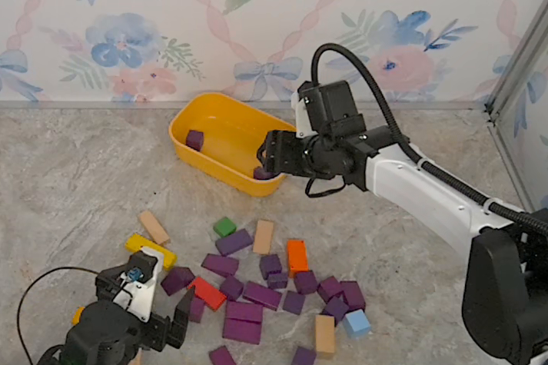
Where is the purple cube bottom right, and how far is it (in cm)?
(301, 363), 86.4 cm
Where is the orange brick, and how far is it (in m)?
(297, 252), 0.995 m
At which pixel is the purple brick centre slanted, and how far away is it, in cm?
(256, 293), 95.6 cm
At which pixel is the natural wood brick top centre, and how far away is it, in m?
(263, 237), 1.024 m
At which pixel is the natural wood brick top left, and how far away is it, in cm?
(156, 231), 102.5 cm
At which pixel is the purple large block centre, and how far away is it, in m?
(244, 321), 0.915 m
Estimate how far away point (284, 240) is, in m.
1.022
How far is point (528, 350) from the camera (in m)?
0.534
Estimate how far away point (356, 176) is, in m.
0.713
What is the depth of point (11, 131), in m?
1.192
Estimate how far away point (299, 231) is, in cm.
103.9
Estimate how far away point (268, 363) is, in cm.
88.9
